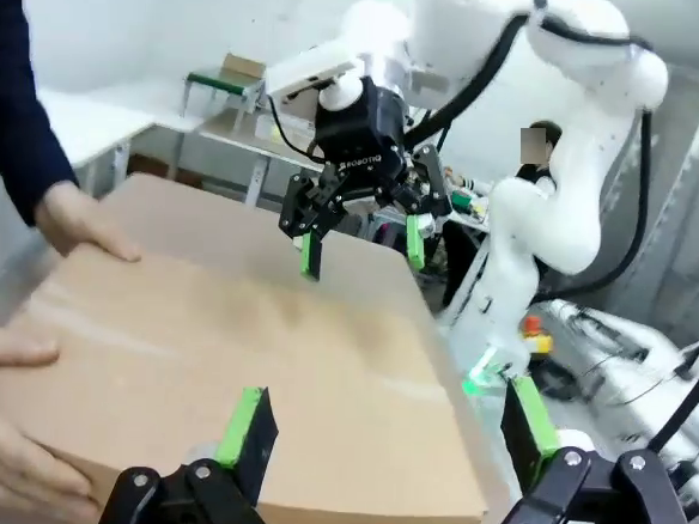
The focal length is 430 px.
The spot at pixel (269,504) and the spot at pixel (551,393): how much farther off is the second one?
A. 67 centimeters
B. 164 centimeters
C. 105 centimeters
A. 67 centimeters
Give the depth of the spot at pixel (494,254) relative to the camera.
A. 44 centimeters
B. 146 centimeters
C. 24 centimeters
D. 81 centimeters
D. 81 centimeters
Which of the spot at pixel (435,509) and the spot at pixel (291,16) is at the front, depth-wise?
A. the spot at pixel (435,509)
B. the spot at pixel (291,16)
A. the spot at pixel (435,509)
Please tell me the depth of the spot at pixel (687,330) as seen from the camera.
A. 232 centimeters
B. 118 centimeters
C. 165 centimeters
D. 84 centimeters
A. 232 centimeters
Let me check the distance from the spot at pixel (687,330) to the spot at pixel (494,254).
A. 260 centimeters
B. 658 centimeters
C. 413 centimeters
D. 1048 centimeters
A. 260 centimeters
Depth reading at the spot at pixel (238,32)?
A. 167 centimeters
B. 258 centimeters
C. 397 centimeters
B. 258 centimeters
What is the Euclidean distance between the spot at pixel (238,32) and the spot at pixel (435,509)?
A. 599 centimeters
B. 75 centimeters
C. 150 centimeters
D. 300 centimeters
D. 300 centimeters
